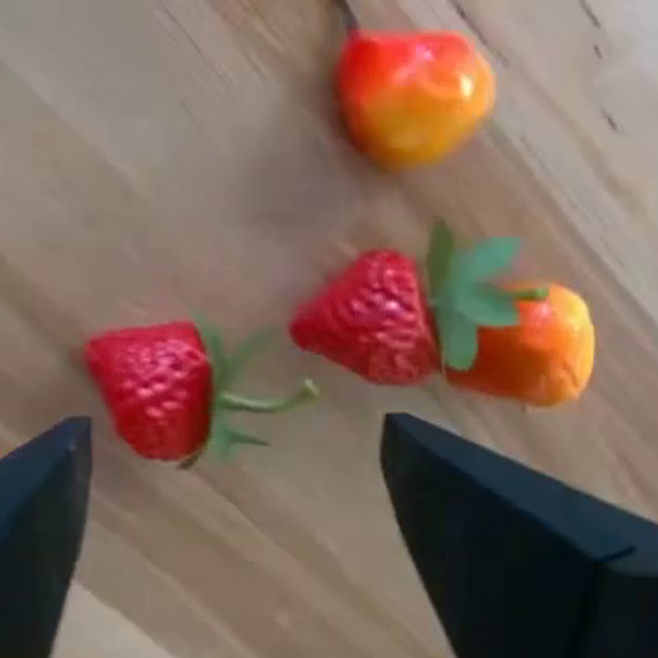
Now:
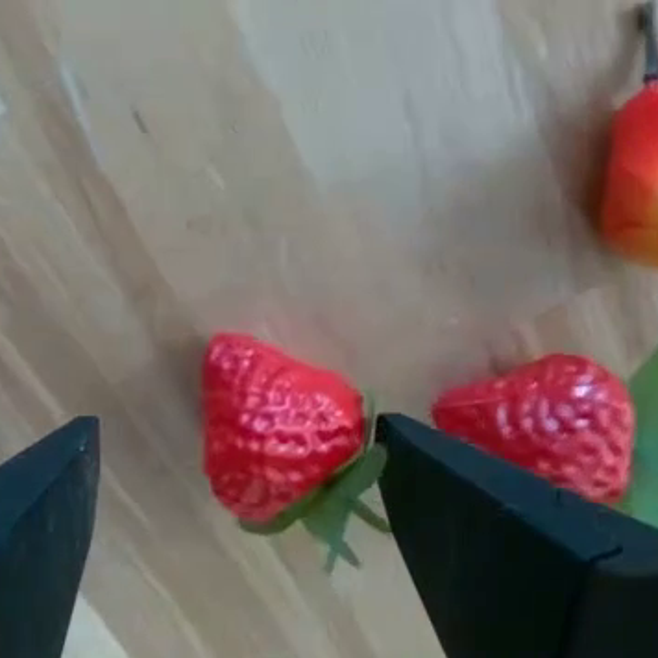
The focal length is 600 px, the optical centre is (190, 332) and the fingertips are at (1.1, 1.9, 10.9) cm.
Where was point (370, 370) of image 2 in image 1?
[232, 310]
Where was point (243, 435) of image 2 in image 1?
[123, 397]
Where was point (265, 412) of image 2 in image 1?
[133, 373]
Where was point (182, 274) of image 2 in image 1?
[57, 287]
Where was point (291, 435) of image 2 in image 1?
[151, 379]
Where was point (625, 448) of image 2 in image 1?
[416, 304]
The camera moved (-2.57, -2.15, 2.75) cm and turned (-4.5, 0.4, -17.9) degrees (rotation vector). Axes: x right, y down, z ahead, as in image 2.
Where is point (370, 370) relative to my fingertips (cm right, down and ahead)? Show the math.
Same point in image 1: (232, 310)
Lens distortion: small
With the camera's turn undone = (232, 310) rotated by (4.5, -0.4, 17.9) degrees = (240, 277)
Shift in x = 240 − 370 = -130 px
Pixels from centre = 240 − 190 = 50 px
Depth = (focal length × move right − pixels from centre × move ahead) / shift = (600 × (-2.57) − 50 × 2.75) / (-130) = (-1542 − 137.5) / (-130) = -1679.5 / (-130) = 12.9 cm
Right of the camera = (x − centre x) × depth / focal length = (370 − 190) × 12.9 / 600 = 3.9 cm
Down from the camera = (y − centre y) × depth / focal length = (370 − 332) × 12.9 / 600 = 0.8 cm
Offset = (right, down, depth) − fingertips = (3.9, 0.8, 12.9) − (1.1, 1.9, 10.9) = (2.8, -1.1, 2.0) cm
Would the fingertips close on that exact spot? no
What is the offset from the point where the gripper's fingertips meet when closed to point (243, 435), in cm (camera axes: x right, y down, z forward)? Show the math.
Same point in image 1: (123, 397)
Lens distortion: small
With the camera's turn undone = (123, 397) rotated by (4.5, -0.4, 17.9) degrees = (110, 326)
Shift in x = 110 − 243 = -133 px
Pixels from centre = 110 − 190 = -80 px
Depth = (focal length × move right − pixels from centre × move ahead) / shift = (600 × (-2.57) − (-80) × 2.75) / (-133) = (-1542 − (-220)) / (-133) = -1322 / (-133) = 9.9 cm
Right of the camera = (x − centre x) × depth / focal length = (243 − 190) × 9.9 / 600 = 0.9 cm
Down from the camera = (y − centre y) × depth / focal length = (435 − 332) × 9.9 / 600 = 1.7 cm
Offset = (right, down, depth) − fingertips = (0.9, 1.7, 9.9) − (1.1, 1.9, 10.9) = (-0.2, -0.2, -1.0) cm
Would the fingertips close on that exact spot? yes
